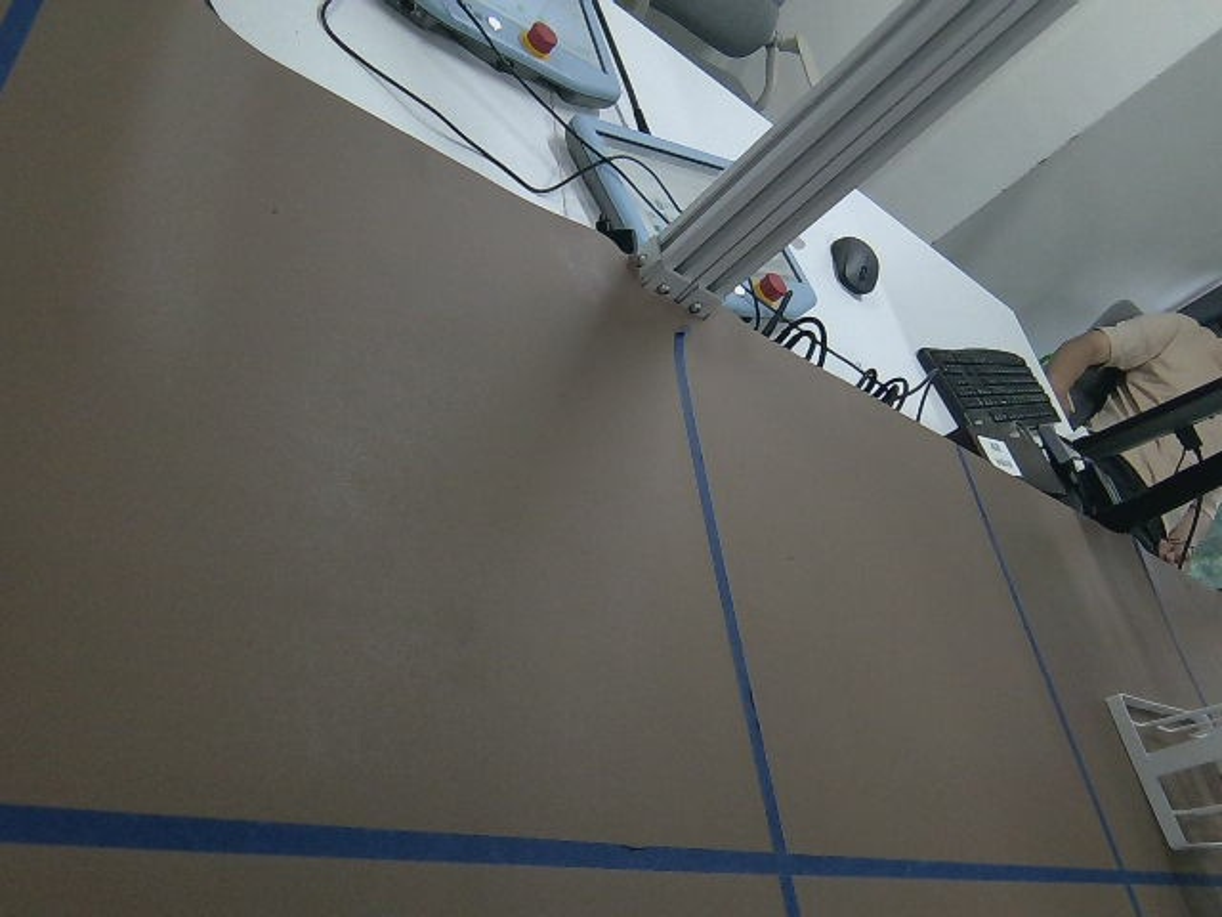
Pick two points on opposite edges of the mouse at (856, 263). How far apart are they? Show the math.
Real size ≈ 8.4 cm
Edge pixels: (850, 237), (864, 293)
Apparent size = sqrt((864 - 850)^2 + (293 - 237)^2) = 58 px
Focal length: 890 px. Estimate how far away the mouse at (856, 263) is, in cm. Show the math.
Distance = focal length * real size / apparent size = 890 * 8.4 / 58 = 128.9 cm
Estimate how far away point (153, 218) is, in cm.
37.8
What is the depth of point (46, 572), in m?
0.281
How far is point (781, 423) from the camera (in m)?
0.659
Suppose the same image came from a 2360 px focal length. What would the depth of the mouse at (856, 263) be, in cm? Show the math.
Distance = focal length * real size / apparent size = 2360 * 8.4 / 58 = 341.8 cm
